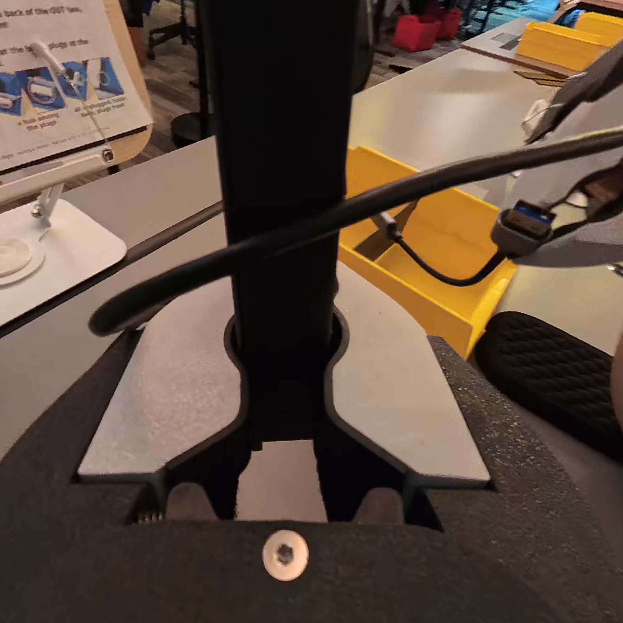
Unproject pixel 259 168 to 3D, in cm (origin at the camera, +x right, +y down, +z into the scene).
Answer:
(-0.9, -2.4, 6.1)

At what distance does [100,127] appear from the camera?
1.070 ft

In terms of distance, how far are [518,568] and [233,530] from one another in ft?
0.130

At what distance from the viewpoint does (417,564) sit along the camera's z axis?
0.169 feet

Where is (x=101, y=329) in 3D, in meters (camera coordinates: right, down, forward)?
(-0.041, 0.003, 0.070)

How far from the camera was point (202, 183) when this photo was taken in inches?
22.40

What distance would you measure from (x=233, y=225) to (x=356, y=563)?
0.180ft

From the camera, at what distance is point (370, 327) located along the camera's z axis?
0.098m

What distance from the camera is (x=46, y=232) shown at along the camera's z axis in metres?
0.433

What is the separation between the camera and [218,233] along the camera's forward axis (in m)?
0.499

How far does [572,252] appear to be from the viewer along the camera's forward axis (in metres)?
0.148

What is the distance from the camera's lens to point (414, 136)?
0.891 meters

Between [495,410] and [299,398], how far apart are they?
1.74 inches

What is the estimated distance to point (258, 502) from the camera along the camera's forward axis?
30.0 cm

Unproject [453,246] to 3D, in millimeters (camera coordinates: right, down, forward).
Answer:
(188, -89, 515)

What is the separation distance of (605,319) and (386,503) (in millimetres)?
600
